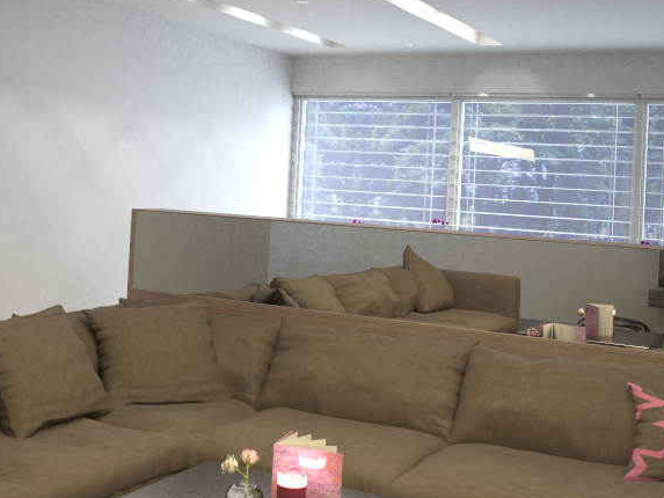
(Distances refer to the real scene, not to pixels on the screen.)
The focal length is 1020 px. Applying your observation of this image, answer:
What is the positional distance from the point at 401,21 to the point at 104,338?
18.0 ft

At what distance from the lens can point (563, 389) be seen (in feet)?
10.3

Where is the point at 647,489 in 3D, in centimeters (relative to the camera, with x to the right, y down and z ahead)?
(82, 62, 285)

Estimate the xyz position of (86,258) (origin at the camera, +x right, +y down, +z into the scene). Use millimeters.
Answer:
(-1932, 83, 7980)

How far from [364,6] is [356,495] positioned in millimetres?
5645

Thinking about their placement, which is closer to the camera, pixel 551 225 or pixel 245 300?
pixel 245 300

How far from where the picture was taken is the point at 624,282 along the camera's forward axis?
11.1ft

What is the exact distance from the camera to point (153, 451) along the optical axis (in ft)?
9.72

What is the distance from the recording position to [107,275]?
27.1ft

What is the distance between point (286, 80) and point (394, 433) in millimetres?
8033

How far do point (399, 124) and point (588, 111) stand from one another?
1888 millimetres

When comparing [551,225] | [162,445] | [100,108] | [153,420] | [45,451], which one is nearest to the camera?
[45,451]

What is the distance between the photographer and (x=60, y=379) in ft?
10.0

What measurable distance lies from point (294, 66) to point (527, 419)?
8272 millimetres

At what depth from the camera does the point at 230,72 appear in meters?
9.78

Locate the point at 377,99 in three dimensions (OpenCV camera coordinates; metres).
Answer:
(0.47, -1.57, 10.74)

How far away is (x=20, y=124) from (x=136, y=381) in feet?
14.1

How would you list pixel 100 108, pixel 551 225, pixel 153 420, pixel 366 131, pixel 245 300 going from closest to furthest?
pixel 153 420
pixel 245 300
pixel 100 108
pixel 551 225
pixel 366 131

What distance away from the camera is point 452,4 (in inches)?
292

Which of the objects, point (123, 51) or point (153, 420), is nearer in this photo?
point (153, 420)

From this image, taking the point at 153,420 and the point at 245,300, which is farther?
the point at 245,300

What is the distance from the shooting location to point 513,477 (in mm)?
2878

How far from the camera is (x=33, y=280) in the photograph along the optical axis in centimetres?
742
